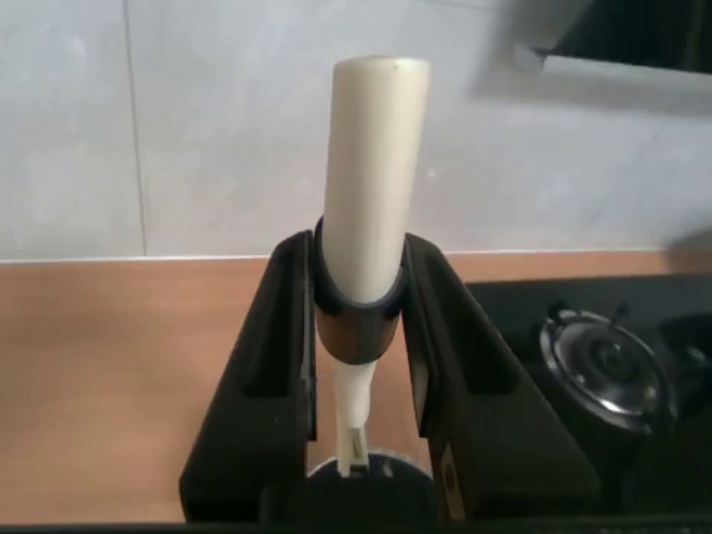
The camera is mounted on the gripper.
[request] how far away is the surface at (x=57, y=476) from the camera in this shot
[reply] ~18.4 inches.
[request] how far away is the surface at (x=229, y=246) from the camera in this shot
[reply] ~28.2 inches.
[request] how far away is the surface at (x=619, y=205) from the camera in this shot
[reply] ~32.4 inches.
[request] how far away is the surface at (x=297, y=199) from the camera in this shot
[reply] ~25.9 inches.
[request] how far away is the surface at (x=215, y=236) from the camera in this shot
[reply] ~27.4 inches.
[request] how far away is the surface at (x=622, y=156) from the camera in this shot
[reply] ~29.0 inches.
